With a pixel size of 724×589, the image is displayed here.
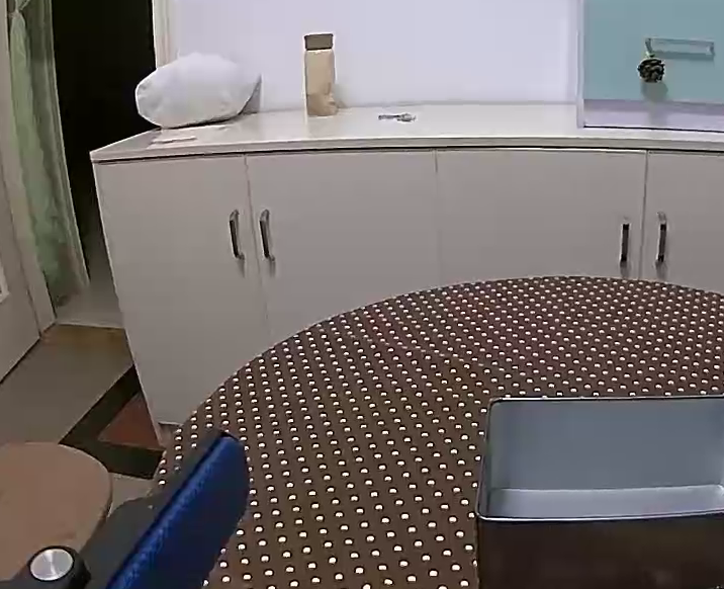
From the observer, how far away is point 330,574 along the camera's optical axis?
0.987 feet

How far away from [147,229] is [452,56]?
81.5 centimetres

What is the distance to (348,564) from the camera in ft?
1.005

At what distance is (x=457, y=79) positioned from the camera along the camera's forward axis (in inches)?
56.79

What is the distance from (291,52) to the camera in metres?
1.527

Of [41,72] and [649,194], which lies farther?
[41,72]

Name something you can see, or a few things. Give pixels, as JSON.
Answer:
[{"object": "bare metal tin", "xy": [623, 502]}]

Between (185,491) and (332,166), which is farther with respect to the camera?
(332,166)

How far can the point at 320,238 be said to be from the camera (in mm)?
1192

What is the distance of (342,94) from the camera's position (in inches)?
60.49

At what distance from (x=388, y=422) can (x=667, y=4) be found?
0.955m

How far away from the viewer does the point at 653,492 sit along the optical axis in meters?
0.316

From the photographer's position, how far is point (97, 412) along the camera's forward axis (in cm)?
171.4

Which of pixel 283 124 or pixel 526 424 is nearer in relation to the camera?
pixel 526 424

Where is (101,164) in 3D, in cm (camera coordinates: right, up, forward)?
(-57.4, 26.5, 125.1)

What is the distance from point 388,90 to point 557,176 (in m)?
0.622

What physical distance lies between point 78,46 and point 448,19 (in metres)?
1.517

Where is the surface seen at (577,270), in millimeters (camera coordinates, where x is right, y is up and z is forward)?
(390, 42, 1087)
